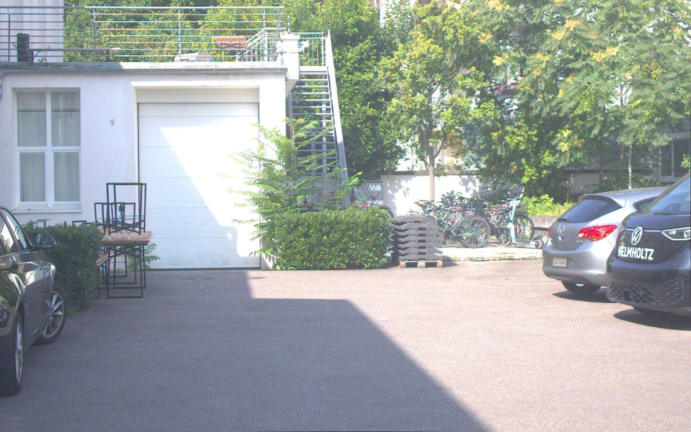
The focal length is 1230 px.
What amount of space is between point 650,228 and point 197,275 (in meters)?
10.1

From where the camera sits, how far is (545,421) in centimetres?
824

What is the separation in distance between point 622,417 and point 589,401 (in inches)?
24.8

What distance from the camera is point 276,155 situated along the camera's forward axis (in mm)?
24365

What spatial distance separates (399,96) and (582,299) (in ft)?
66.0

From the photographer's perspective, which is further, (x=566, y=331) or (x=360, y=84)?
(x=360, y=84)

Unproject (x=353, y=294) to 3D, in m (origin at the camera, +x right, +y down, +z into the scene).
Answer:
(0.15, 1.20, 17.92)

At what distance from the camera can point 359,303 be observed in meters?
16.3

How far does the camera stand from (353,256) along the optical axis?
73.9 ft

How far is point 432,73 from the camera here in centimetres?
3082

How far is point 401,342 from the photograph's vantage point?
12.4 m

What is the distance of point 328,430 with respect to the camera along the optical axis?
8.09m

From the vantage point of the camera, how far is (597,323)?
14.1 meters

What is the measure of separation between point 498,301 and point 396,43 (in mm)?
20969

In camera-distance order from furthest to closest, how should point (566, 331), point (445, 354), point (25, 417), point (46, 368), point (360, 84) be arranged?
point (360, 84) > point (566, 331) > point (445, 354) > point (46, 368) > point (25, 417)

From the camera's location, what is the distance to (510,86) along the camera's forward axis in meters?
34.8

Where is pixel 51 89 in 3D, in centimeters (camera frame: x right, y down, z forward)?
(-570, -238, 2406)

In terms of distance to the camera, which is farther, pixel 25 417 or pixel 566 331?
pixel 566 331

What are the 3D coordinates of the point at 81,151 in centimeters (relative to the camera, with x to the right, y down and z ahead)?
(-519, -119, 2446)

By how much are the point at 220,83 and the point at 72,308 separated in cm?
1287

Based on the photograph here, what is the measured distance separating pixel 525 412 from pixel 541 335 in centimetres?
436

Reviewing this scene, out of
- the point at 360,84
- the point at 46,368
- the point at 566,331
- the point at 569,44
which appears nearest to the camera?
the point at 46,368

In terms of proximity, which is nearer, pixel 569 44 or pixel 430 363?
pixel 430 363
